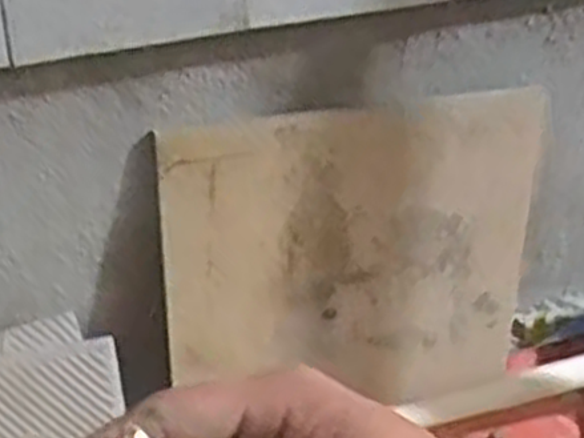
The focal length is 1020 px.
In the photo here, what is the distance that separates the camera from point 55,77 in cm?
66.2

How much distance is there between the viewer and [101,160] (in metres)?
0.716

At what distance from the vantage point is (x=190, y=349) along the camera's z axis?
0.795m

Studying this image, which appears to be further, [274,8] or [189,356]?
[189,356]

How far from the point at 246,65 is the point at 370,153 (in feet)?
0.379

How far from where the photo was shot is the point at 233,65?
70.5 centimetres

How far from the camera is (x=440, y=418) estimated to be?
0.846 m

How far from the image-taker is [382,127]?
0.743m

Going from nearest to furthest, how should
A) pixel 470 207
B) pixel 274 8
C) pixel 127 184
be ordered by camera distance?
1. pixel 274 8
2. pixel 127 184
3. pixel 470 207

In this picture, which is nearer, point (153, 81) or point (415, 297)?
point (153, 81)

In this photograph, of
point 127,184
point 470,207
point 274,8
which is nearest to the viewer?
point 274,8

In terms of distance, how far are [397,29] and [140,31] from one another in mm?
198

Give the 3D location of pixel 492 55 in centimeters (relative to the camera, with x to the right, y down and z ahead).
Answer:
(15.1, -12.3, 78.9)

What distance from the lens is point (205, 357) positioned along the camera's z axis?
2.622 ft

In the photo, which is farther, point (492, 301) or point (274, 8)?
point (492, 301)

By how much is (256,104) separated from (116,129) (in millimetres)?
100

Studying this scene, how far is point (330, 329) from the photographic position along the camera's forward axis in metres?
0.833

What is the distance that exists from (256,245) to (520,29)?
254mm

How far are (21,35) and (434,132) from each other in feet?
1.004

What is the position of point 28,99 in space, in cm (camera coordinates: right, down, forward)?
(-17.2, -7.8, 66.5)

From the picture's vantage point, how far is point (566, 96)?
861mm

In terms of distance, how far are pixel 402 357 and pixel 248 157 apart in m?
0.246

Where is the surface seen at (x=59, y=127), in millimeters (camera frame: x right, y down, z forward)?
(-157, -62, 687)
